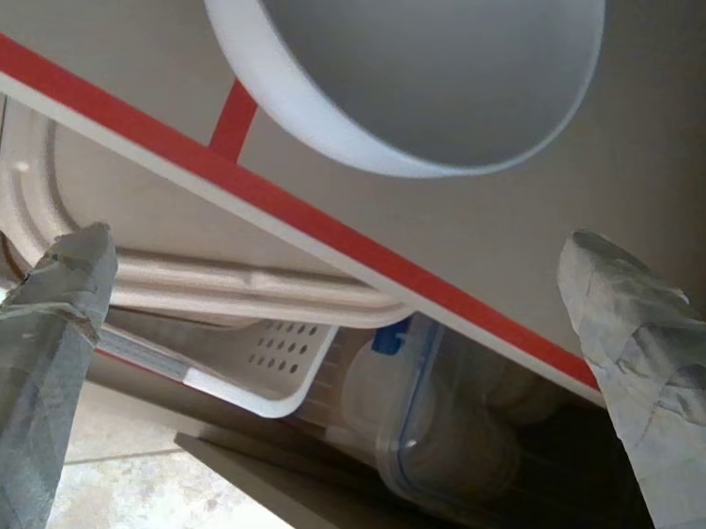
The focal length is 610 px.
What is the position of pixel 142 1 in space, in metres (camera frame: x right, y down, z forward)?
(-0.060, -0.075, 0.168)

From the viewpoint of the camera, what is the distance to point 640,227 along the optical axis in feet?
0.950

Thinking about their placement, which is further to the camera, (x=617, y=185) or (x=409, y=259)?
(x=617, y=185)

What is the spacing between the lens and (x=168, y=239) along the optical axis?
265 millimetres

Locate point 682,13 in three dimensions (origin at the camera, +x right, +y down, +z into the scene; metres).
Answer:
(0.156, -0.120, 0.309)

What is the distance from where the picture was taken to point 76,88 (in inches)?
6.23

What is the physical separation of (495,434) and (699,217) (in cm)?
26.2

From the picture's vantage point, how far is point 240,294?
28.2 cm

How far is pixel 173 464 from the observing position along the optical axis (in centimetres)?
64.5

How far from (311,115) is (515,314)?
14.1 centimetres

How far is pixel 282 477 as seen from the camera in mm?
487

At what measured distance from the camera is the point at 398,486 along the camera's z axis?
45.8 centimetres

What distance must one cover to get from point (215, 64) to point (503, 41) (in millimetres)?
84

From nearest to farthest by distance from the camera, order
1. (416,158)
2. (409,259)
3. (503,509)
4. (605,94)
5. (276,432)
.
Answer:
(416,158)
(409,259)
(605,94)
(503,509)
(276,432)

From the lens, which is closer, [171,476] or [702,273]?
[702,273]

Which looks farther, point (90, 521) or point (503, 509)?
point (90, 521)

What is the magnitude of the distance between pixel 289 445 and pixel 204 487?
0.468ft

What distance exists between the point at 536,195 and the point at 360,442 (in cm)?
32.4

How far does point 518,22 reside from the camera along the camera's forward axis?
7.23 inches

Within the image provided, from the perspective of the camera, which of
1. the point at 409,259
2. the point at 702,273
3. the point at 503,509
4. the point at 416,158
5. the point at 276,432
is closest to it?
the point at 416,158

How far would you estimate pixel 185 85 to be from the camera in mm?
174

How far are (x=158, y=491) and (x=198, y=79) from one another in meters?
0.574

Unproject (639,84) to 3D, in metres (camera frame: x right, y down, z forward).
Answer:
(0.128, -0.081, 0.291)
